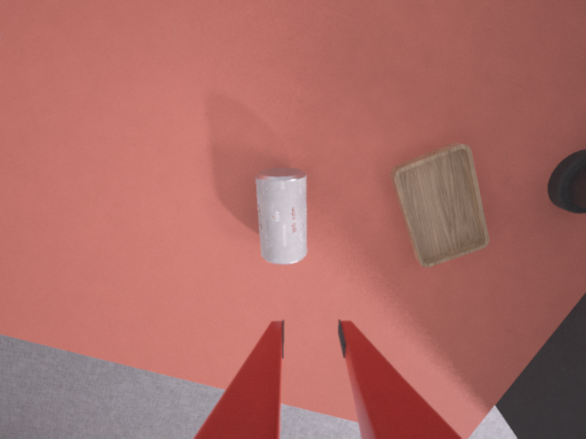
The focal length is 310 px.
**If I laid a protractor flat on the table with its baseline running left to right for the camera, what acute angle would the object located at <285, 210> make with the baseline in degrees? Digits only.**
89

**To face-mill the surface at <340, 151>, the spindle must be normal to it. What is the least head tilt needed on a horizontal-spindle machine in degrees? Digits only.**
90

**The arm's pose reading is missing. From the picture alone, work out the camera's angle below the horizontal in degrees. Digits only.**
69

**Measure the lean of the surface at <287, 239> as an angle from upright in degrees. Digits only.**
79

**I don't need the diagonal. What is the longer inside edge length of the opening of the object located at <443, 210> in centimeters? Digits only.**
15.3

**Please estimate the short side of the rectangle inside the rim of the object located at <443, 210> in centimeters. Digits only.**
9.3

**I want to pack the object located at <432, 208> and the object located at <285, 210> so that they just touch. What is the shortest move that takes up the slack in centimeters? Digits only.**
12.2

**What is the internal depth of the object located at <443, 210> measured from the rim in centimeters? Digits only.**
1.5

